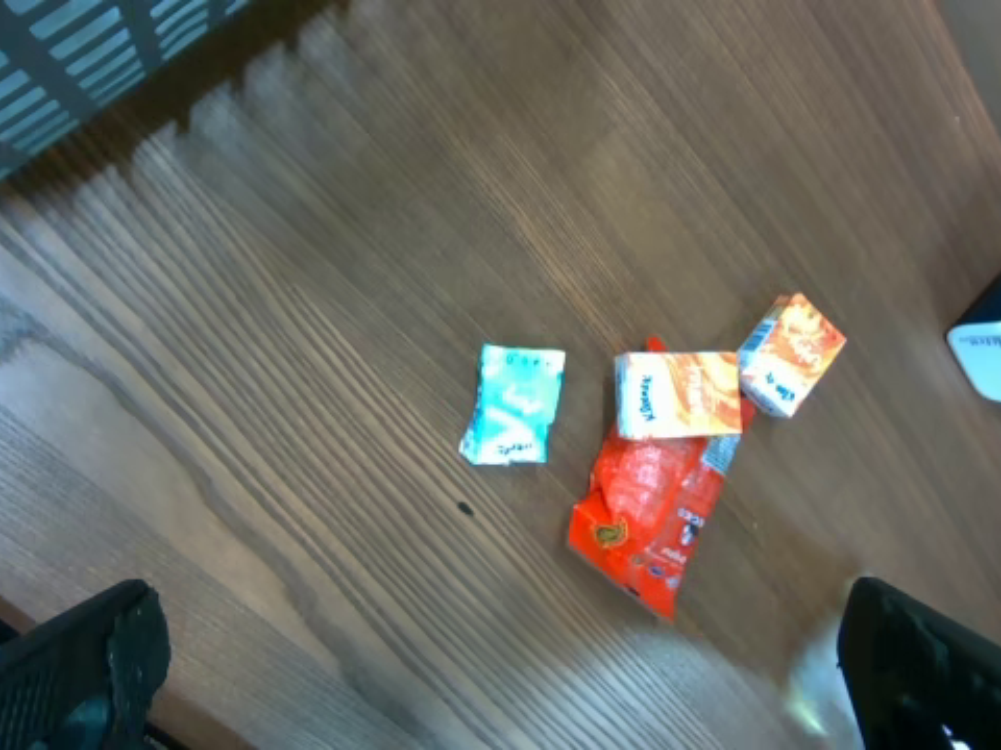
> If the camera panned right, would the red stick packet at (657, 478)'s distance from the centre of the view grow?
No.
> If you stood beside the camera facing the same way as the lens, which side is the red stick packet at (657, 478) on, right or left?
Right.
